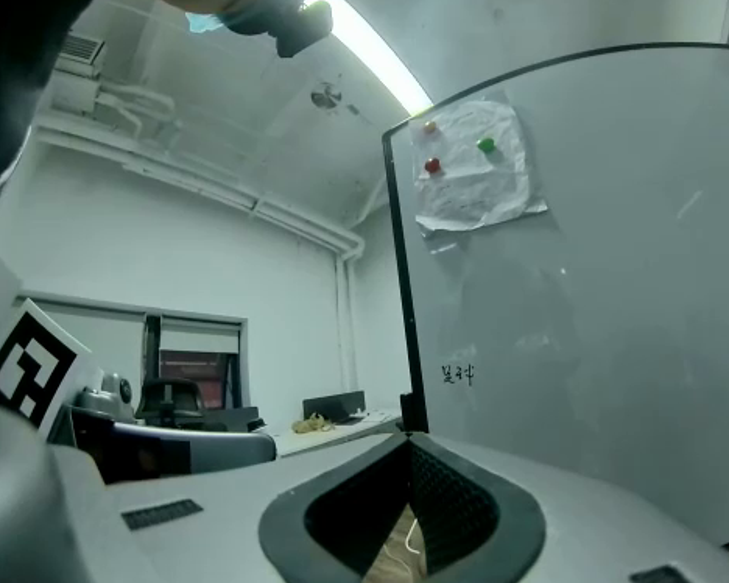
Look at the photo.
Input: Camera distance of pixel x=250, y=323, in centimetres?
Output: I'd say 216.3 centimetres.
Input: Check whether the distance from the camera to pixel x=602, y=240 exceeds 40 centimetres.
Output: No.
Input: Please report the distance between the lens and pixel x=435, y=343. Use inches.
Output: I'd say 13.1 inches.
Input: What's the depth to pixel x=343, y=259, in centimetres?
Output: The depth is 309.0 centimetres.
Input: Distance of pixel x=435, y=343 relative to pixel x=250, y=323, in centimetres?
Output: 219.0 centimetres or so.
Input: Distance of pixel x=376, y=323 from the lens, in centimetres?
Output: I'd estimate 276.0 centimetres.
